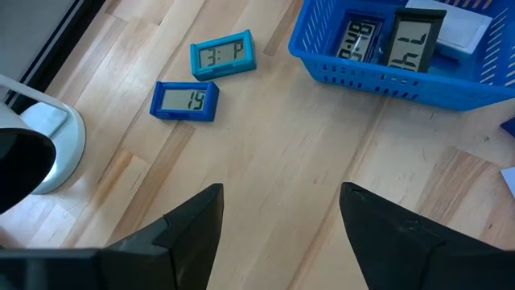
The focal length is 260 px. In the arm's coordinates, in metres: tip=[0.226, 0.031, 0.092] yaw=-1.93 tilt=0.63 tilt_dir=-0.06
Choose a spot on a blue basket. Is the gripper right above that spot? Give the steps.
Blue basket: pixel (465, 85)
Going straight down, the gripper lands at: (301, 203)
Gap right in the picture ≈ 0.105 m
Gap up in the picture ≈ 0.066 m
Picture right, in the arm's axes = (cos(yaw), sin(yaw)) = (cos(-1.93), sin(-1.93)) = (-0.352, -0.936)
Picture up, in the arm's axes = (-sin(yaw), cos(yaw)) = (0.936, -0.352)
Move = gap right · picture right + gap up · picture up = 0.105 · (-0.352, -0.936) + 0.066 · (0.936, -0.352) = (0.025, -0.122) m
Goal = tip + move = (0.226, 0.031) + (0.025, -0.122) = (0.251, -0.091) m
Distance to move = √(0.025² + (-0.122)²) = 0.125 m
Lined up (within 0.02 m)? 0.125 ≥ 0.02, so no
